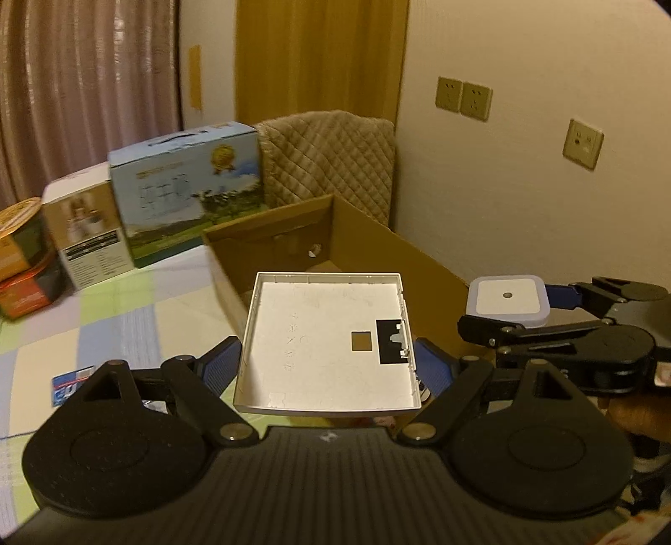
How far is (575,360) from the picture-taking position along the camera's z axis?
3.97 inches

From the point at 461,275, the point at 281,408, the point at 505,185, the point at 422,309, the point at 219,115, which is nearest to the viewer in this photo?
the point at 281,408

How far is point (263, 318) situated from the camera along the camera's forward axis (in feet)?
0.51

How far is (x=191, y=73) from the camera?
2.604 ft

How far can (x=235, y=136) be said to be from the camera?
0.50m

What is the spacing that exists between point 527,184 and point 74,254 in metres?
0.94

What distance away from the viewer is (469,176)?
2.430 feet

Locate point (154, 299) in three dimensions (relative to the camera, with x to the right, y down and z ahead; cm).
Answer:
(-27.9, 5.6, 44.5)

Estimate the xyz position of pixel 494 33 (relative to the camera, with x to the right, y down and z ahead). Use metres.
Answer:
(0.393, -0.548, 0.507)

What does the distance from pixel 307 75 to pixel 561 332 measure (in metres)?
0.73

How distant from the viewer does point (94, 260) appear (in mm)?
436

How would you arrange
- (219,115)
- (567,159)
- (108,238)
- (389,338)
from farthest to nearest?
(219,115) → (567,159) → (108,238) → (389,338)

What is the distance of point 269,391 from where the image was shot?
0.13 metres

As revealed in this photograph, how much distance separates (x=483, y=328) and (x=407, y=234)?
0.85 m

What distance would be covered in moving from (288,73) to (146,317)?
1.922 ft

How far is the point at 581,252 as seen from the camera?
53.0 centimetres

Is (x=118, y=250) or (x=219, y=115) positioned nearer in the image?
(x=118, y=250)

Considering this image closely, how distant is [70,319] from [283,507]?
54.7cm

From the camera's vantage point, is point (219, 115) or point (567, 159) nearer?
point (567, 159)

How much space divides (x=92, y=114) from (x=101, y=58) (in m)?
0.25

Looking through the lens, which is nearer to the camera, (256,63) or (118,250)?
(118,250)

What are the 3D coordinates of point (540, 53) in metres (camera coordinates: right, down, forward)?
(0.463, -0.461, 0.442)

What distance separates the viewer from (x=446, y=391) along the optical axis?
0.08 m
